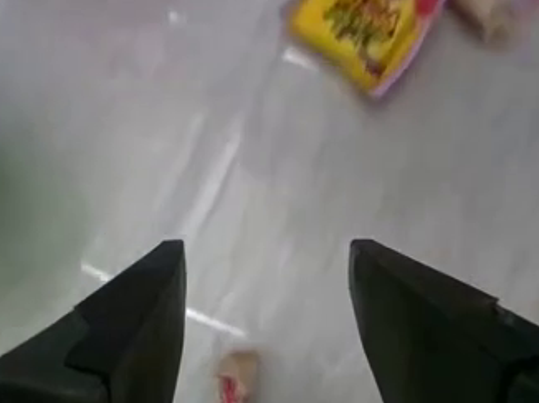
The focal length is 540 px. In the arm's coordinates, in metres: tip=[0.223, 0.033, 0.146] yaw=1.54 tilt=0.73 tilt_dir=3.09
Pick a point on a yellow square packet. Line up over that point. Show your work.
Yellow square packet: at (362, 15)
Spot straight below the gripper: (235, 342)
Error right in the image ≈ 0.070 m
Error up in the image ≈ 0.168 m
Image right, in the arm's axes = (cos(yaw), sin(yaw)) = (cos(1.54), sin(1.54)) = (0.031, 1.000)
Image up, in the arm's axes = (-sin(yaw), cos(yaw)) = (-1.000, 0.031)
Move = error right · image right + error up · image up = 0.070 · (0.031, 1.000) + 0.168 · (-1.000, 0.031) = (-0.166, 0.075) m
Goal = tip + move = (0.223, 0.033) + (-0.166, 0.075) = (0.057, 0.108) m
Length of the move = √((-0.166)² + 0.075²) = 0.182 m
Lined up already (within 0.02 m)? 0.182 ≥ 0.02, so no
